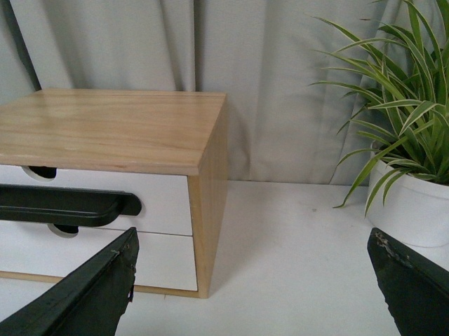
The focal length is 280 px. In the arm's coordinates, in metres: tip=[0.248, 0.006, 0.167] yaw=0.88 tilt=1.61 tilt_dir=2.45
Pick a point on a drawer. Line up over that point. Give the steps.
Drawer: pixel (158, 203)
Going straight down, the gripper lands: below the picture
Error right in the picture ≈ -0.080 m
Error up in the picture ≈ 0.165 m
Picture right, in the arm's axes = (cos(yaw), sin(yaw)) = (cos(0.88), sin(0.88)) = (0.637, 0.771)
Picture up, in the arm's axes = (-sin(yaw), cos(yaw)) = (-0.771, 0.637)
Move = error right × picture right + error up × picture up = -0.080 × (0.637, 0.771) + 0.165 × (-0.771, 0.637) = (-0.178, 0.043) m
Target = tip + move = (0.248, 0.006) + (-0.178, 0.043) = (0.070, 0.049) m
Length of the move = √((-0.178)² + 0.043²) = 0.183 m
Lined up before moving (within 0.02 m)? 0.183 ≥ 0.02, so no
